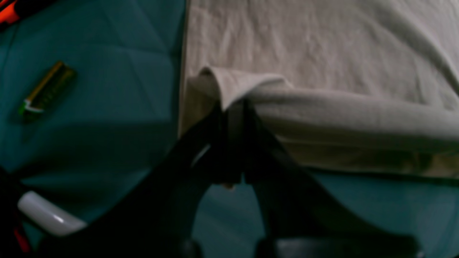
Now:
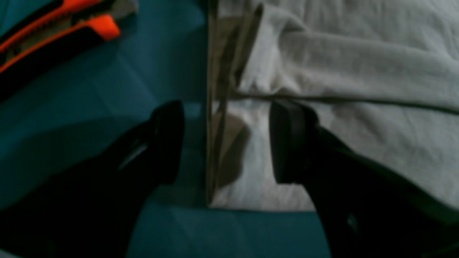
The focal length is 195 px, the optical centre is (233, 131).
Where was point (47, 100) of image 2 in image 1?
[67, 14]
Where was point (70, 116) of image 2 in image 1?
[82, 25]
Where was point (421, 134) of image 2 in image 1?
[367, 63]
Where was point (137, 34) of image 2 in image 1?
out of view
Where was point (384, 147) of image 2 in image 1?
[334, 69]
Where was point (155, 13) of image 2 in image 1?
out of view
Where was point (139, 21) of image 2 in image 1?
out of view
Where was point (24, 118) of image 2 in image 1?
[48, 25]
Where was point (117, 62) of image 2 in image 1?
out of view
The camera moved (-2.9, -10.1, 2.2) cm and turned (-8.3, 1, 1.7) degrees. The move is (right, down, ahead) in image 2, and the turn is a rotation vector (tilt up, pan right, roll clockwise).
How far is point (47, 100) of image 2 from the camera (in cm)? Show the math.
Same point in image 1: (67, 14)
Lens distortion: small
Without the rotation = (67, 14) rotated by (8.3, -1, -1.7) degrees = (39, -25)
Parallax in y = -25 - 100 = -125 px
Pixels from centre = -25 - 131 = -156 px
Depth = (focal length * move down - pixels from centre * move ahead) / parallax = (195 * (-10.1) - (-156) * 2.2) / (-125) = (-1969.5 - (-343.2)) / (-125) = -1626.3 / (-125) = 13.0 cm
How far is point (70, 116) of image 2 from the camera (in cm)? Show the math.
Same point in image 1: (82, 25)
Lens distortion: small
Without the rotation = (82, 25) rotated by (8.3, -1, -1.7) degrees = (58, -12)
Parallax in y = -12 - 116 = -128 px
Pixels from centre = -12 - 131 = -143 px
Depth = (focal length * move down - pixels from centre * move ahead) / parallax = (195 * (-10.1) - (-143) * 2.2) / (-128) = (-1969.5 - (-314.6)) / (-128) = -1654.9 / (-128) = 12.9 cm
